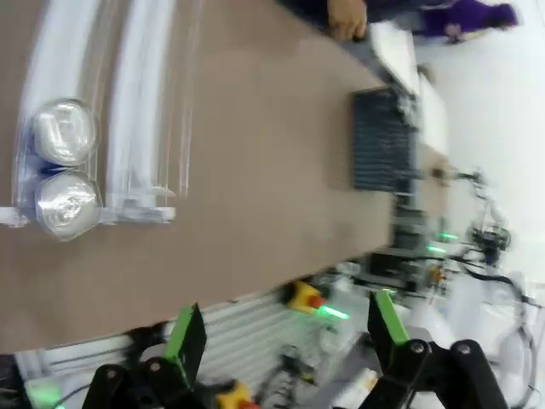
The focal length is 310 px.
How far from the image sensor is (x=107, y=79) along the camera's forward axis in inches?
12.40

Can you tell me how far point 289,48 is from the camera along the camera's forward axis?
59.2 centimetres

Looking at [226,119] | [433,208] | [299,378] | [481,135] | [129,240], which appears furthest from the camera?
[481,135]

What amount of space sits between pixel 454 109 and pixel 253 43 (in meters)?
4.227

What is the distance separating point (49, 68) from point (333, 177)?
64.6 cm

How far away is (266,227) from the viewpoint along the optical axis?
1.881 ft

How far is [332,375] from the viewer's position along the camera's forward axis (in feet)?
3.693

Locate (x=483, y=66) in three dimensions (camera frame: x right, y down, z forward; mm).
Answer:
(2884, -2168, 3279)

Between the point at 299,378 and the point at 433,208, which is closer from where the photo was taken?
the point at 299,378

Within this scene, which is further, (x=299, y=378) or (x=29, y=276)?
(x=299, y=378)

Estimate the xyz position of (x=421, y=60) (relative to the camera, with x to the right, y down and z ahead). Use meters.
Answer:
(2.166, -2.403, 3.886)

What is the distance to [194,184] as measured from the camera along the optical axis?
0.442m

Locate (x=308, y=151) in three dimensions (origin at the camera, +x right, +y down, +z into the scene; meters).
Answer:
(0.066, -0.152, 0.666)

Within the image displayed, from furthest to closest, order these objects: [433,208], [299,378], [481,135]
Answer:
1. [481,135]
2. [433,208]
3. [299,378]

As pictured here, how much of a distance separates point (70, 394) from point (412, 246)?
282.1 centimetres

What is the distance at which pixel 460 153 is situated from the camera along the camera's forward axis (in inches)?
145.42

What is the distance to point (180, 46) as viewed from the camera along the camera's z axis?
39.2 cm

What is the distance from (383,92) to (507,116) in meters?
3.814

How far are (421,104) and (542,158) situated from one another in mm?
2331

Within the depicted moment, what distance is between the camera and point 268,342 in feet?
2.670

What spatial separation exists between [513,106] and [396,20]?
3.215 metres

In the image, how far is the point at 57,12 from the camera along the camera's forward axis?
0.774 feet
